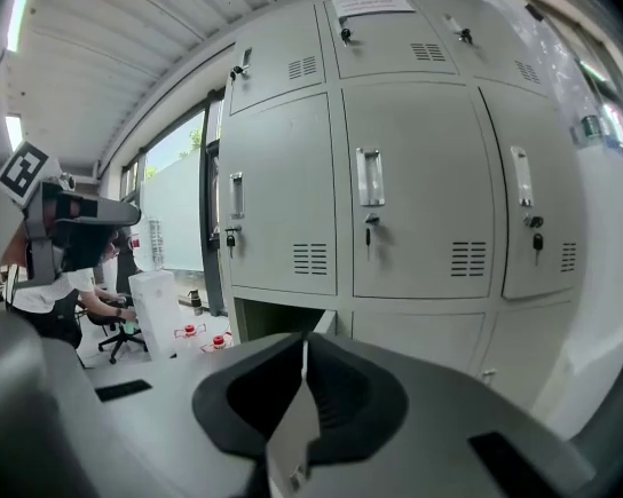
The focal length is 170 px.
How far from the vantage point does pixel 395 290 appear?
0.285 m

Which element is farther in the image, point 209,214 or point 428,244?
point 209,214

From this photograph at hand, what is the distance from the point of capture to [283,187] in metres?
0.333

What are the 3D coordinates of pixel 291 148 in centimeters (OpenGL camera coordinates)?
(-3.9, 20.4, -31.9)

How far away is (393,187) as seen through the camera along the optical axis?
0.271 meters

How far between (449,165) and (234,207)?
44.2cm

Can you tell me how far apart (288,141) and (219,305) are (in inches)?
61.01

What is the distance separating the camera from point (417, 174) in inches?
10.08

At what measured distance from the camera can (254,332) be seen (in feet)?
1.558

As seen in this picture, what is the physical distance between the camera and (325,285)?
1.067 feet

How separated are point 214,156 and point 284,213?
4.739 ft

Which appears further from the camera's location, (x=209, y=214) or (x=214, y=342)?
(x=209, y=214)

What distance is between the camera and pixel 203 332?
3.198 ft

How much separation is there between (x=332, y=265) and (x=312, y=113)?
0.307 metres

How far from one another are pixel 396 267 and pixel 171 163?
2.426 m

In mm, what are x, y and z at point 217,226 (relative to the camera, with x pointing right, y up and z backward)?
(-824, 201, -1383)

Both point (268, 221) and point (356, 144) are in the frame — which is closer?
point (356, 144)

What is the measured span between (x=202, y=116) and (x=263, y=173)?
1.900 meters

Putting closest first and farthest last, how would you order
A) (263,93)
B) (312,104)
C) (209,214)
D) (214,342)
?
(312,104), (263,93), (214,342), (209,214)

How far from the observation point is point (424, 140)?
24.4cm

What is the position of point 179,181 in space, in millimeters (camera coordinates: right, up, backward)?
(-1409, 728, -1499)

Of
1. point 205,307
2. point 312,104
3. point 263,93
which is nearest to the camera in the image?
point 312,104

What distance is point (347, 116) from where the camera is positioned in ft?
0.915
